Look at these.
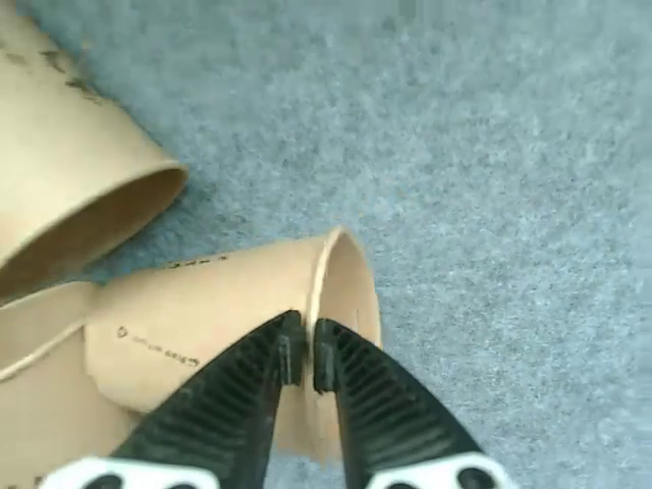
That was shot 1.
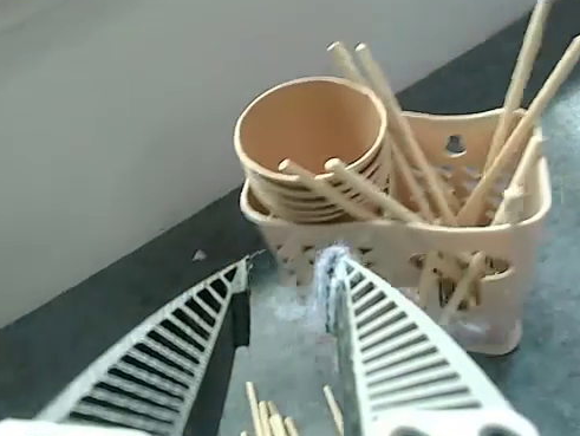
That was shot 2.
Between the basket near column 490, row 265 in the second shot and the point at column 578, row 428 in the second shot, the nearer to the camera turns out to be the basket near column 490, row 265 in the second shot.
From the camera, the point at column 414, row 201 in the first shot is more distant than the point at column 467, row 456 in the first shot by 104 mm.
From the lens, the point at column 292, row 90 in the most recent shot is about 276 mm away.
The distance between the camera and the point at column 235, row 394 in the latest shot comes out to 385 mm.
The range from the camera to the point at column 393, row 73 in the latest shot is 502 mm.
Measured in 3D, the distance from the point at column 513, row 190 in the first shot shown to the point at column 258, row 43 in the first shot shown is 112 mm.
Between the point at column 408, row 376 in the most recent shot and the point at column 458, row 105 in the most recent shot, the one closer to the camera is the point at column 408, row 376 in the most recent shot.
